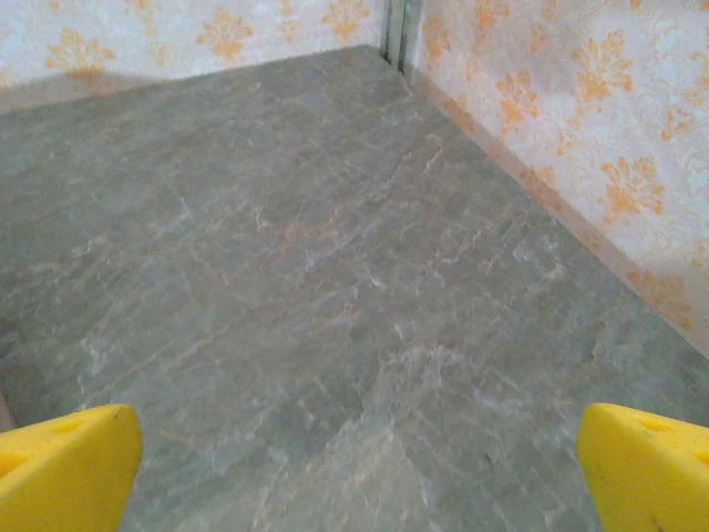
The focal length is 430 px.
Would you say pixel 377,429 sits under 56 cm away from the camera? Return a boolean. true
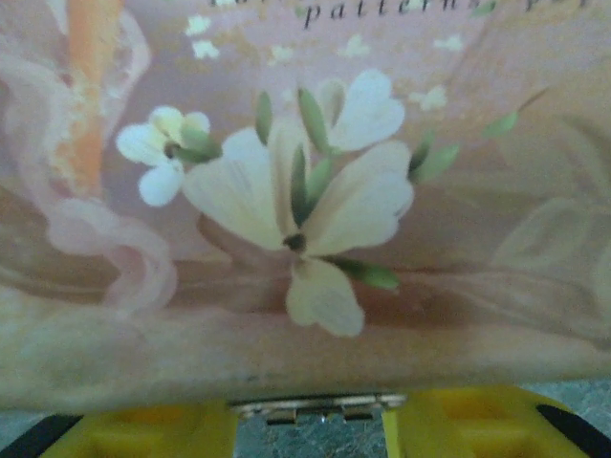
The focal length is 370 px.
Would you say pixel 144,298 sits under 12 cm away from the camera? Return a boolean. true
